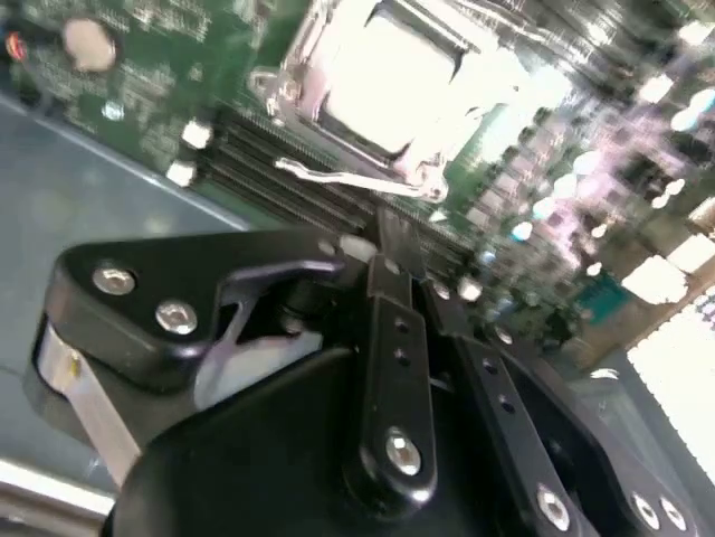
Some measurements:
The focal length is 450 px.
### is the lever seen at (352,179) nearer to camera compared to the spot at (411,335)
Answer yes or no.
No.

